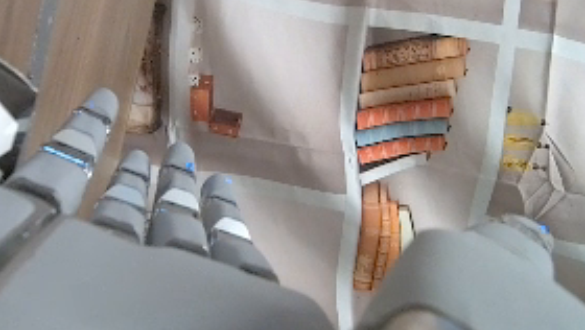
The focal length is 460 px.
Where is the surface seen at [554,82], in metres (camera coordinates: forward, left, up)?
(0.531, -0.272, 0.082)

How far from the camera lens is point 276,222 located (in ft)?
1.714

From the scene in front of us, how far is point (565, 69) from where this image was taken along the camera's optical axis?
1.752 feet

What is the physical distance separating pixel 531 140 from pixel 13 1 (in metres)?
0.507

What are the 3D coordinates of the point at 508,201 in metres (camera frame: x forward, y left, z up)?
(0.547, -0.231, -0.035)

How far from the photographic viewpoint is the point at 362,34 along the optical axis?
1.698 ft

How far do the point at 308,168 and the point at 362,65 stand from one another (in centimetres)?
12.1

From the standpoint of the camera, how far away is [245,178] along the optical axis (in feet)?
1.677

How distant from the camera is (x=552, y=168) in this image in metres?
0.534

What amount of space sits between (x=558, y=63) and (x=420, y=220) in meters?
0.210

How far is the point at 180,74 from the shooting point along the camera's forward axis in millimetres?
484

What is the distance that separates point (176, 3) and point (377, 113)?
9.74 inches

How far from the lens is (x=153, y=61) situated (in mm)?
481

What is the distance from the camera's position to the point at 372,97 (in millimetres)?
531

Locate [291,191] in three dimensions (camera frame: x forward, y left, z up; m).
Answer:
(0.515, 0.005, -0.026)

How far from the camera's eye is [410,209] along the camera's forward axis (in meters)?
0.549

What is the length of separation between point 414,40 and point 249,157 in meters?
0.212

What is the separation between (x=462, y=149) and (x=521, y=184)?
0.227ft
